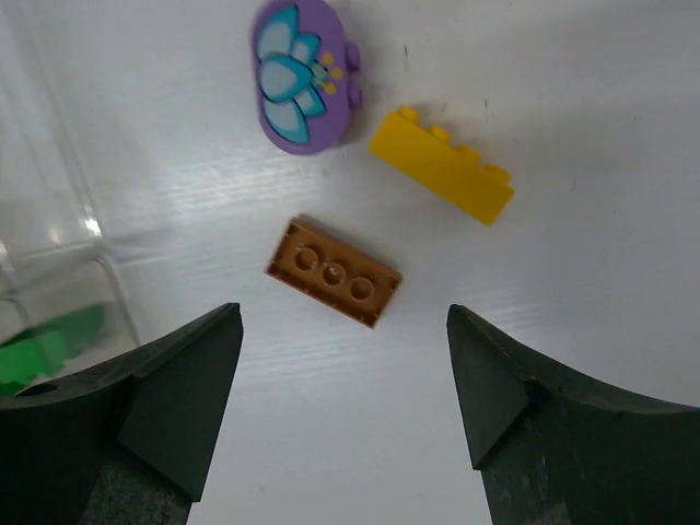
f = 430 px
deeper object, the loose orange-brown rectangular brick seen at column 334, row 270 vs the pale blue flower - The loose orange-brown rectangular brick
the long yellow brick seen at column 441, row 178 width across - 2 cm
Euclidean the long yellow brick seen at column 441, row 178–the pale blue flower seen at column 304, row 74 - 7 cm
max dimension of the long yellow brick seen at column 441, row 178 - 6 cm
